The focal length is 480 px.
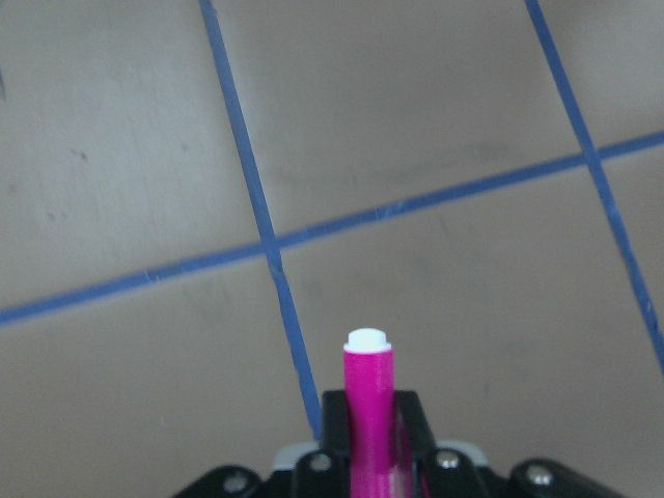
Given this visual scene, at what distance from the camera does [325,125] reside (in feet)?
1.136

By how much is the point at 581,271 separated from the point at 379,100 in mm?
186

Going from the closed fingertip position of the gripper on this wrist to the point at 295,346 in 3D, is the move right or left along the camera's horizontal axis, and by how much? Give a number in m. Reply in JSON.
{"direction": "left", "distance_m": 0.038}

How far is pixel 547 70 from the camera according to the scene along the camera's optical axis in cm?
35.8

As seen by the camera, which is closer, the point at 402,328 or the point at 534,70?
the point at 402,328

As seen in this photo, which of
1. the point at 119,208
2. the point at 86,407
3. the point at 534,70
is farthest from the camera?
the point at 534,70

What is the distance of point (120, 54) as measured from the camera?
0.351m

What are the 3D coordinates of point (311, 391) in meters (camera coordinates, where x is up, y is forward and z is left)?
(-0.093, 0.316, 0.015)

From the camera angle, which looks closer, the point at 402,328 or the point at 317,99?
the point at 402,328

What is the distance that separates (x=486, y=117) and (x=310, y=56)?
0.445 ft

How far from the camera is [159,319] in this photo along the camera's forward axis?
0.321 metres

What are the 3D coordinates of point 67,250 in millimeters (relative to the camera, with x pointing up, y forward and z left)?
(-1, 327, 180)

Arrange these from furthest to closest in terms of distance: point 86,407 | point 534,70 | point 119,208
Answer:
point 534,70 → point 119,208 → point 86,407

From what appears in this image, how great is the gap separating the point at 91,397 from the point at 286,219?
172mm

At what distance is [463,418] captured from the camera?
0.315 m

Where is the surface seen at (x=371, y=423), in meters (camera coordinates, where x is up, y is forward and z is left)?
(-0.053, 0.147, -0.012)

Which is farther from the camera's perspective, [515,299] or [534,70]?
[534,70]

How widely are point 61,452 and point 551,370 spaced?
322mm

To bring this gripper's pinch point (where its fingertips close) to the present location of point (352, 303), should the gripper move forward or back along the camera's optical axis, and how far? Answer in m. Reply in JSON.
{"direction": "forward", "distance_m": 0.166}

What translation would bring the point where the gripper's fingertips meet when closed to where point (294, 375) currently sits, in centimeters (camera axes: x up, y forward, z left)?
(-2.5, 15.7, 3.8)

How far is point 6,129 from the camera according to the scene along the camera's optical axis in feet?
1.115

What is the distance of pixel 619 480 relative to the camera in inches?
12.24

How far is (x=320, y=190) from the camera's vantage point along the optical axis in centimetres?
33.8

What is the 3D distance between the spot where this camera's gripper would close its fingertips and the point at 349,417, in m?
0.013

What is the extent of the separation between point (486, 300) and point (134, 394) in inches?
9.48

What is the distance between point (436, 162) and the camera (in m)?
0.344

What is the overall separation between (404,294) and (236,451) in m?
0.149
